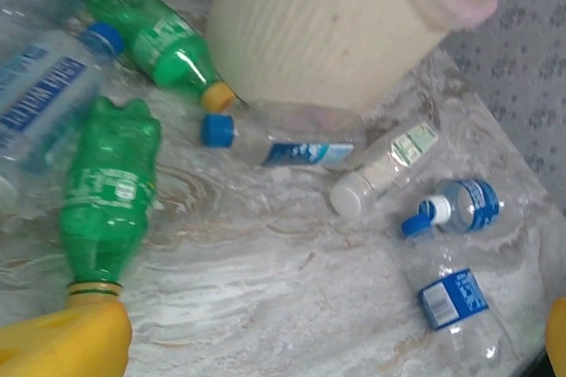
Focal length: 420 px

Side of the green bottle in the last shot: left.
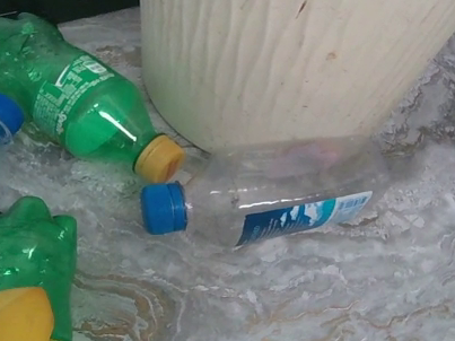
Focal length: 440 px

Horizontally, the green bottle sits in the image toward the left.
